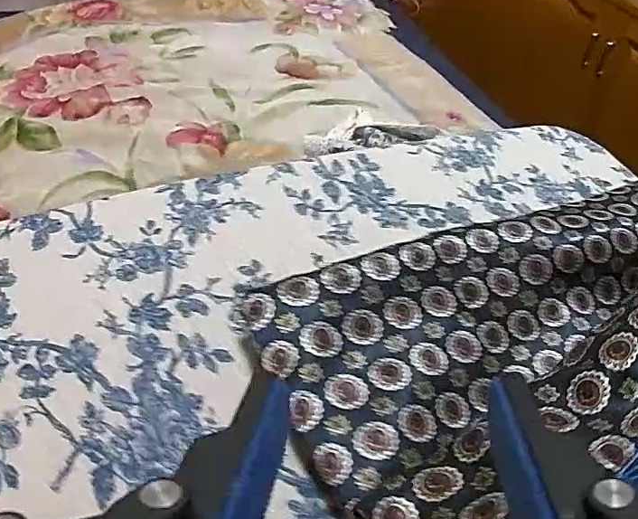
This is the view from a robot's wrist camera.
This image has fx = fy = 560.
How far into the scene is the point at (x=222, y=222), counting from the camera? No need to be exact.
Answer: 0.31 meters from the camera.
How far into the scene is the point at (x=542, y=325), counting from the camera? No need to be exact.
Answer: 0.26 meters from the camera.
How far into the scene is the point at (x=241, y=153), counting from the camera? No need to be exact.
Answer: 0.82 meters from the camera.
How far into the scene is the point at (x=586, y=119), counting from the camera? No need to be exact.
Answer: 1.37 meters from the camera.
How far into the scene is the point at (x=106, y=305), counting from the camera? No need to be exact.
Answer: 0.26 meters from the camera.
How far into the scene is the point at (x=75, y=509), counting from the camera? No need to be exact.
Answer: 0.19 meters from the camera.
